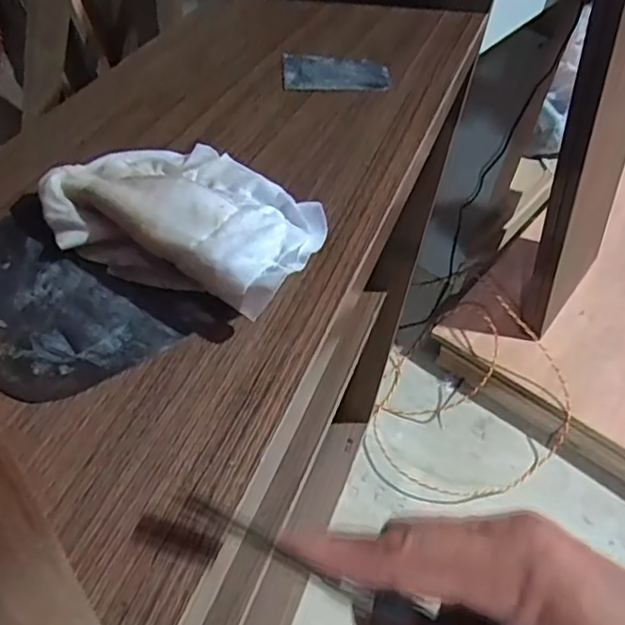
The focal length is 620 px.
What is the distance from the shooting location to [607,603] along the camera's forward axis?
19.5 centimetres

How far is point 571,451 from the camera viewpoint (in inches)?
47.41

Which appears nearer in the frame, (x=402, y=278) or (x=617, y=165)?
(x=402, y=278)

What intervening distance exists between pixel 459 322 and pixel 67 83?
0.906 metres

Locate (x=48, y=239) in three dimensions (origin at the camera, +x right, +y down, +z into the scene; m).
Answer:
(-0.146, -0.040, 0.341)

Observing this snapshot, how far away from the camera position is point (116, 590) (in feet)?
0.742

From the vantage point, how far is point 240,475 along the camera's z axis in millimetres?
263

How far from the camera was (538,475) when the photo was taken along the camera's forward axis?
118.2 cm

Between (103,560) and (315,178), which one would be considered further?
(315,178)

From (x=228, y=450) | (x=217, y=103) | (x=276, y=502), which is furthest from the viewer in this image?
(x=276, y=502)

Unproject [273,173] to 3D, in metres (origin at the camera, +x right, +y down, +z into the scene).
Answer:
(-0.026, -0.092, 0.409)

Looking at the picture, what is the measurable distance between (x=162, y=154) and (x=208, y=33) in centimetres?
15.9

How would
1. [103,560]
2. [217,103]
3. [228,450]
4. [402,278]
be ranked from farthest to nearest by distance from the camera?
[402,278] > [217,103] > [228,450] > [103,560]

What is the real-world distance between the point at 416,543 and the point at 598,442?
1.106 meters

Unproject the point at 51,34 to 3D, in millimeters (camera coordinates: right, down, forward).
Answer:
(-406, -433, 960)

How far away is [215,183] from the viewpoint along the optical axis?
389 mm

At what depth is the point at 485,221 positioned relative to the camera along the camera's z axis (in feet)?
4.554

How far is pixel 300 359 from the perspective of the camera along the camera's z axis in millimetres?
308

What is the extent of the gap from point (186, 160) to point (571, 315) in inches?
45.56

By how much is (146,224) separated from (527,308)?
135.6cm

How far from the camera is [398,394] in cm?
127.6

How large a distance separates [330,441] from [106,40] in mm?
821
